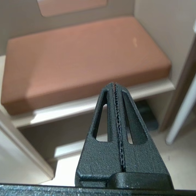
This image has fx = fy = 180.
[request] How far is the point at <120, 51> located from the brown cushion near <82, 57>? Give it in cm.
[reply] 16.7 centimetres.
[request] Find the depth of the brown cushion near <82, 57>. Give it in cm.
[reply] 76.5 centimetres.
[request] At what distance from the camera does the point at <60, 85> appear? Give it in cm.
[reply] 66.9 centimetres.
[request] What is the true 3D distance from the point at <60, 85> to the point at <190, 156>? Give it in cm.
[reply] 82.7 centimetres.
[request] How much is the distance from the point at <98, 27> to the point at <65, 127>? Give it in cm.
[reply] 60.6 centimetres.
[request] What is the distance between the camera and the point at <98, 27>? Give it in cm.
[reply] 91.1 centimetres.
[request] between the point at <135, 85> and the point at <190, 156> which is further from camera
[reply] The point at <190, 156>.
[request] Let me know the depth of the point at <188, 128>. Give it in cm.
[reply] 108.0 centimetres.
